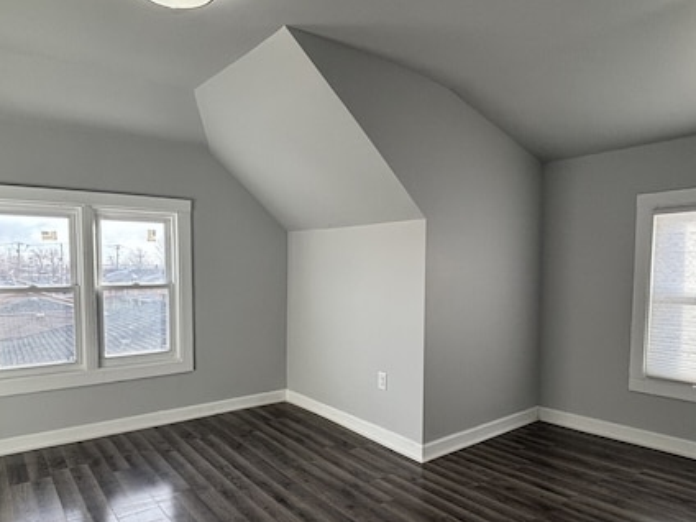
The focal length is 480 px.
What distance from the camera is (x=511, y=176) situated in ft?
13.3

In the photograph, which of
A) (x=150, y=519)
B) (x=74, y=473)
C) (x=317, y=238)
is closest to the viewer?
(x=150, y=519)

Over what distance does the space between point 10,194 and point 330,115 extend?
240 centimetres

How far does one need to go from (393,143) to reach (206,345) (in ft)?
8.18

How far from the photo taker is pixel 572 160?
423 centimetres

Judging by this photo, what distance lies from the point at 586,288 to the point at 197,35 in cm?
348

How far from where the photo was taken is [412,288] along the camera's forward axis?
346 centimetres

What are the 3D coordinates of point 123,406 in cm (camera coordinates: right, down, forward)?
(-189, 123, 387)

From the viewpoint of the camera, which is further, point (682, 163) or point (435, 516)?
point (682, 163)

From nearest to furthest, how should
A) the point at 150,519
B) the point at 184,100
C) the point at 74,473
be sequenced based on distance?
the point at 150,519 < the point at 74,473 < the point at 184,100

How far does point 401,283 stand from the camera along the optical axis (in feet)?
11.7

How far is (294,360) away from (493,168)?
2.54m

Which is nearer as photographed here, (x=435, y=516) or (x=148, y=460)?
(x=435, y=516)

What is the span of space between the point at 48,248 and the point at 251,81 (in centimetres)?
206

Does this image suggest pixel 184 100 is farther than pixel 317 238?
No

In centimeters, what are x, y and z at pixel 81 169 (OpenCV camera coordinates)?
(-210, -71, 374)

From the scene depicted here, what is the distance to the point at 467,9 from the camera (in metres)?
2.45

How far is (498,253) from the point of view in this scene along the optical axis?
12.9 feet

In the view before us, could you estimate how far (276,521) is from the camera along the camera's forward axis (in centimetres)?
248

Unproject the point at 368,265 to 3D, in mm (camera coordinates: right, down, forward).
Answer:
(161, 45, 3883)

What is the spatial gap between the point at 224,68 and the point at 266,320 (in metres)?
2.40

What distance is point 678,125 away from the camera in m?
3.48

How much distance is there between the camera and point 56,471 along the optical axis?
3027 mm
